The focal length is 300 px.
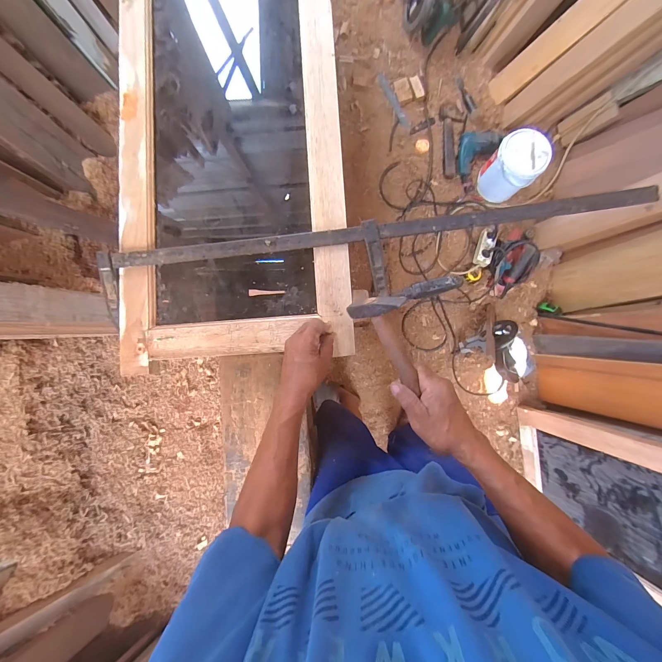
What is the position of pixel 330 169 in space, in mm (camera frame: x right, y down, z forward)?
(-1, -331, 615)

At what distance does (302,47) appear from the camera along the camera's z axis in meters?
0.648

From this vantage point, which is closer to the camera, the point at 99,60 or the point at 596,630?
the point at 596,630

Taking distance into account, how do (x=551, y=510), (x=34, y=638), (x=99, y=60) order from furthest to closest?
(x=99, y=60)
(x=34, y=638)
(x=551, y=510)

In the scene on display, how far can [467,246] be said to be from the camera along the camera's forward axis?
48.86 inches

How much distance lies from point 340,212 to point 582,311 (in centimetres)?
108.5

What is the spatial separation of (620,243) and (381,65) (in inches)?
45.75

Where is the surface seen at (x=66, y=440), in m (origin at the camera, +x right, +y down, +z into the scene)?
(-0.714, 0.296, 0.814)

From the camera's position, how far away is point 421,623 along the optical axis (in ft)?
0.773

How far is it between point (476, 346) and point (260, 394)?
946mm

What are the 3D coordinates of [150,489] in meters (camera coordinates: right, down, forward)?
(-0.584, 0.513, 0.976)

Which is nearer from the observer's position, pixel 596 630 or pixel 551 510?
pixel 596 630

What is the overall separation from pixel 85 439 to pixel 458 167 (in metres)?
1.606

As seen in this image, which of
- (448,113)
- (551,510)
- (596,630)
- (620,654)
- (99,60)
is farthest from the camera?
(448,113)

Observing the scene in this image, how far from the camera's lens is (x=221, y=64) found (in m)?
2.081

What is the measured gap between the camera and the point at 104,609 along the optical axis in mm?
896

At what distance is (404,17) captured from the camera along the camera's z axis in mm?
1279

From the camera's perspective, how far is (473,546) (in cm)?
30.5

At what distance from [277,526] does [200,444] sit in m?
0.720

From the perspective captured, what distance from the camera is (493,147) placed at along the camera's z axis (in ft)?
3.939

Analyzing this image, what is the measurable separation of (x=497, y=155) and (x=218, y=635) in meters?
1.387

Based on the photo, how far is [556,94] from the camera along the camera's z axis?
3.606ft

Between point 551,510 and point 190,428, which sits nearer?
point 551,510
